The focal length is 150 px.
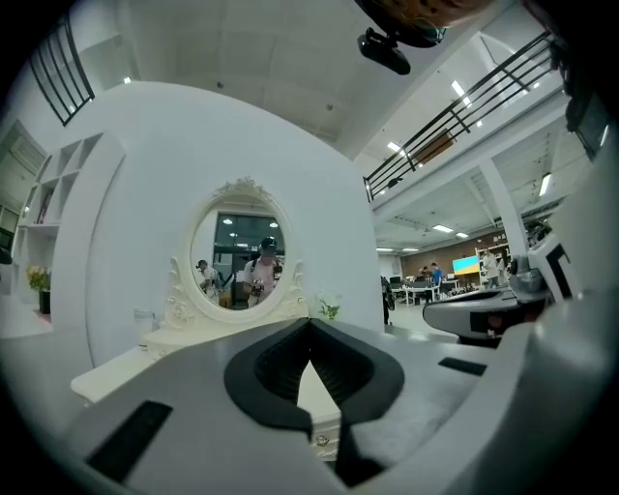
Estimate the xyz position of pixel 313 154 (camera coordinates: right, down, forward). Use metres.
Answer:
(0.045, -0.719, 1.017)

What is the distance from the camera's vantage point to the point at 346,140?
4365 millimetres

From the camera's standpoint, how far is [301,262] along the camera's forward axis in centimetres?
71.0

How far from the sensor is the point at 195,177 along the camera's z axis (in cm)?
62.9

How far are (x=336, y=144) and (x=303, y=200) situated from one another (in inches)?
212.91

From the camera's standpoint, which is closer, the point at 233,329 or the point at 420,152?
the point at 233,329

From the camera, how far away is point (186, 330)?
1.527ft

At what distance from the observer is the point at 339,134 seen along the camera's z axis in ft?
14.438

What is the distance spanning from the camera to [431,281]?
15.252 feet

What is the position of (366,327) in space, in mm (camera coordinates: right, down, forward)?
(366, 508, 819)

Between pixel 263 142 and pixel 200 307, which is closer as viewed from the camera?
pixel 200 307

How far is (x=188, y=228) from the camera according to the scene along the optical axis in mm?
565

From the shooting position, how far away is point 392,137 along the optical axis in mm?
3824

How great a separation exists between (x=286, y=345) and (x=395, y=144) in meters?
6.171

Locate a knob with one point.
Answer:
(321, 441)

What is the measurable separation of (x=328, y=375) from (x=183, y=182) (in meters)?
0.960

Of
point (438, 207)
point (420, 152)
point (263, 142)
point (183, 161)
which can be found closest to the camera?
point (183, 161)

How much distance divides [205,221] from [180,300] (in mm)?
383
